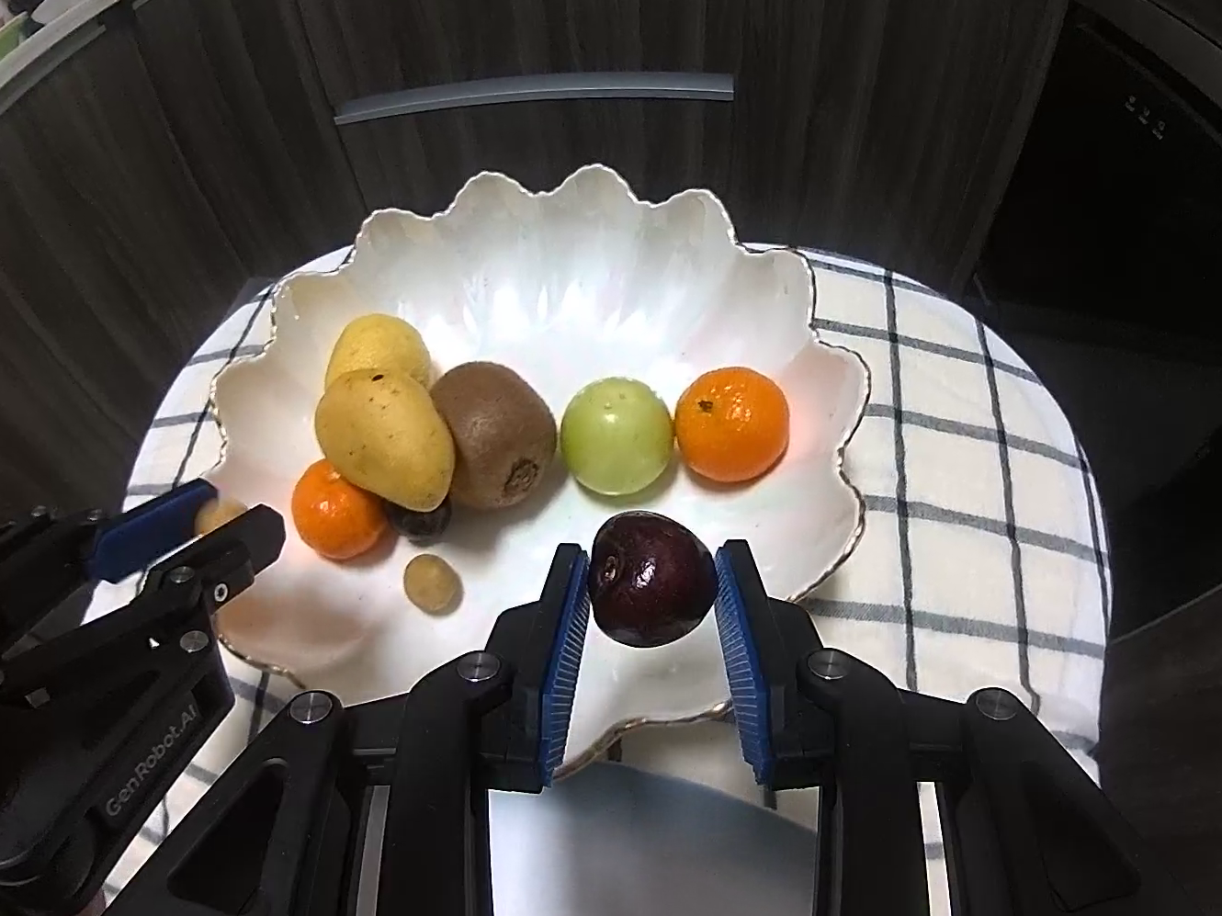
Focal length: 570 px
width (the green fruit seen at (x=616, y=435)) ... 47 mm.
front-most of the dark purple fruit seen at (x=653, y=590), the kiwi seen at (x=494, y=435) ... The dark purple fruit.
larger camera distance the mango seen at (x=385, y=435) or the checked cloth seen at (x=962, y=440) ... The checked cloth.
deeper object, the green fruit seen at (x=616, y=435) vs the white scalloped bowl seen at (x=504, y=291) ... The white scalloped bowl.
